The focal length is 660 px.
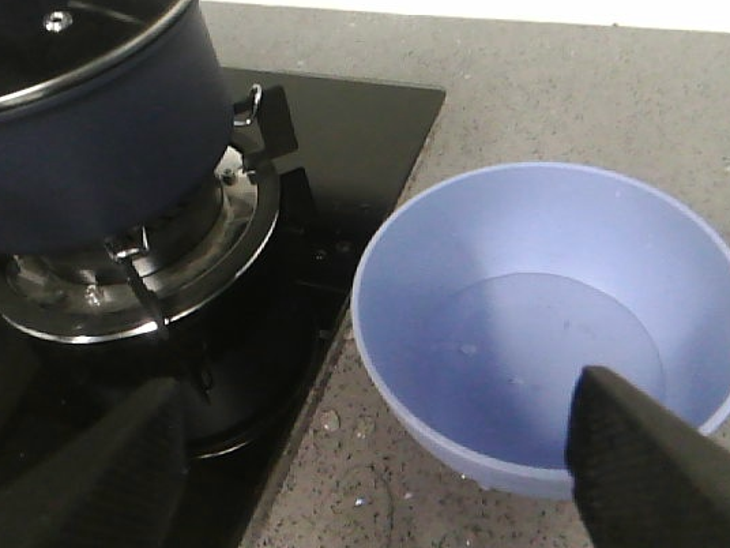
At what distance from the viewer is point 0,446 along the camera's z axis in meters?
0.32

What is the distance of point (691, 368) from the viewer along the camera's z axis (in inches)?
10.42

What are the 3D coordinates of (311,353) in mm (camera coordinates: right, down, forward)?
(-27, 39, 335)

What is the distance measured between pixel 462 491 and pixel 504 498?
0.02 metres

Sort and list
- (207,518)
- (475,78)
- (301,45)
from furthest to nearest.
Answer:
(301,45), (475,78), (207,518)

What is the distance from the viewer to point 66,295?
36.5cm

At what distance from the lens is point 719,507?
0.238ft

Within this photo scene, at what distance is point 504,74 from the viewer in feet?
1.54

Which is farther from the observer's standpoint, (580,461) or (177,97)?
(177,97)

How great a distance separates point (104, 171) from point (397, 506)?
0.18m

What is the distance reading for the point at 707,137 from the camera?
40.0 centimetres

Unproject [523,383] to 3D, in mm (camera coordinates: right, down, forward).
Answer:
(72, 49, 303)

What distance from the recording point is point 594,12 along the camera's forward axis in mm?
497

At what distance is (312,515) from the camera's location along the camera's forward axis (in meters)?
0.29

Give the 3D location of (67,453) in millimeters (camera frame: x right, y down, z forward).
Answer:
(-39, 23, 89)

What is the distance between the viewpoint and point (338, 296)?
1.166 feet

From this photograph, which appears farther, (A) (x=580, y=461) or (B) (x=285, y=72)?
(B) (x=285, y=72)

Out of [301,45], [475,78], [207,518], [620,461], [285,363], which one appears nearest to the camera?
[620,461]

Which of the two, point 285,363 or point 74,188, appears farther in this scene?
point 285,363

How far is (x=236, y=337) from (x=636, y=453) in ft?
0.90

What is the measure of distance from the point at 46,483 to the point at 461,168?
0.36 m

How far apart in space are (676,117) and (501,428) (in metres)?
0.25

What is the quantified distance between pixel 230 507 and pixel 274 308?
0.10 meters
